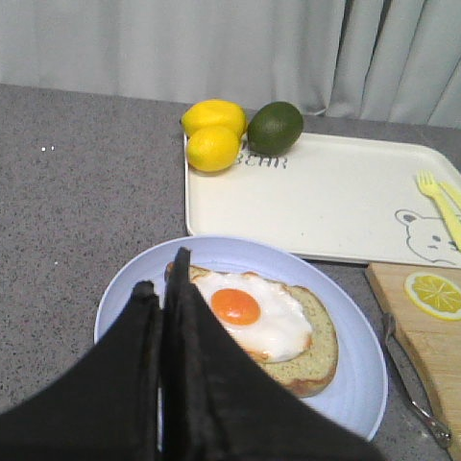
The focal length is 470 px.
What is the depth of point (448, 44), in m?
0.713
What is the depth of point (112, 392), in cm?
6.9
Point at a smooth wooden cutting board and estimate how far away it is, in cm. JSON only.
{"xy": [440, 346], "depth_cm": 40.2}
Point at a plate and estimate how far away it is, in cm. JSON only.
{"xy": [354, 398], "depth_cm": 35.8}
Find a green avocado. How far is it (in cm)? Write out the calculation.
Pixel: (273, 130)
Edge pixels: (252, 151), (295, 107)
Size in pixels = sqrt((295 - 252)^2 + (151 - 107)^2) = 62 px
True size ≈ 8.0 cm
Depth = focal length * true size / size in pixels = 470 * 8.0 / 62 = 60.6 cm
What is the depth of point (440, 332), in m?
0.413
